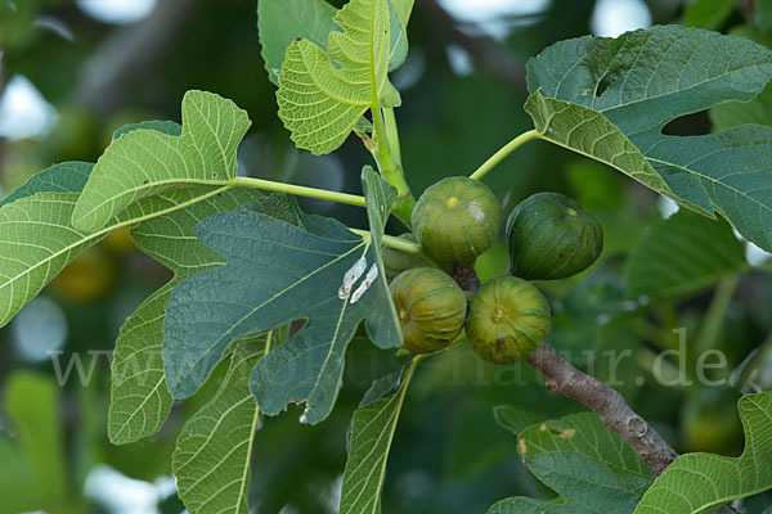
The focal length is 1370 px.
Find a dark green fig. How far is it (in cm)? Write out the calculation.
Location: (552, 238)
Endpoints: (507, 240), (602, 234)
Apparent span = sqrt((602 - 507)**2 + (240 - 234)**2) = 95 px
Actual span ~ 4.6 cm
Depth = focal length * actual span / apparent span = 1370 * 4.6 / 95 = 66.3 cm
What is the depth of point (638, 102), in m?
0.65
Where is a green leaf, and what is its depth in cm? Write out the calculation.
Location: (147, 320)
Endpoints: (119, 443), (198, 186)
Apparent span = sqrt((198 - 119)**2 + (443 - 186)**2) = 269 px
Actual span ~ 13.1 cm
Depth = focal length * actual span / apparent span = 1370 * 13.1 / 269 = 66.7 cm
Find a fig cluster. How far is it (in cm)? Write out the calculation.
Location: (499, 298)
Endpoints: (396, 309), (595, 219)
Apparent span = sqrt((595 - 396)**2 + (309 - 219)**2) = 218 px
Actual span ~ 9.9 cm
Depth = focal length * actual span / apparent span = 1370 * 9.9 / 218 = 62.2 cm
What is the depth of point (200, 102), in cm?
62.7
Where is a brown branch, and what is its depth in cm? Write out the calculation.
Location: (607, 409)
Endpoints: (535, 352), (736, 512)
Apparent span = sqrt((736 - 535)**2 + (512 - 352)**2) = 257 px
Actual span ~ 12.1 cm
Depth = focal length * actual span / apparent span = 1370 * 12.1 / 257 = 64.5 cm
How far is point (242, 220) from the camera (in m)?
0.62
